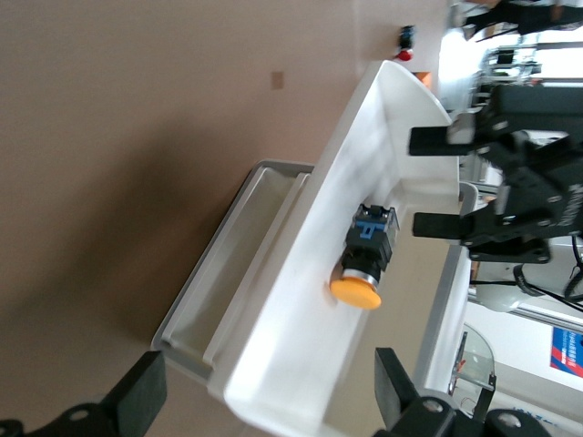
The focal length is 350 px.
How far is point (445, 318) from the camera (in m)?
0.31
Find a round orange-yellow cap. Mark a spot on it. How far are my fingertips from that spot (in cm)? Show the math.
Where the fingertips would meet: at (272, 355), depth ≈ 16.4 cm
Round orange-yellow cap: at (356, 291), depth ≈ 26.6 cm
Ahead = object depth - fingertip depth = 26.6 - 16.4 = 10.2 cm
Right of the fingertips ≈ 5.7 cm
Down from the fingertips ≈ -1.0 cm
Distance = sqrt(ahead^2 + right^2 + down^2) = sqrt(10.2^2 + 5.7^2 + (-1.0)^2) = 11.7 cm
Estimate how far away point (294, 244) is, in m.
0.21
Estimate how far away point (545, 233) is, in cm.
25.9
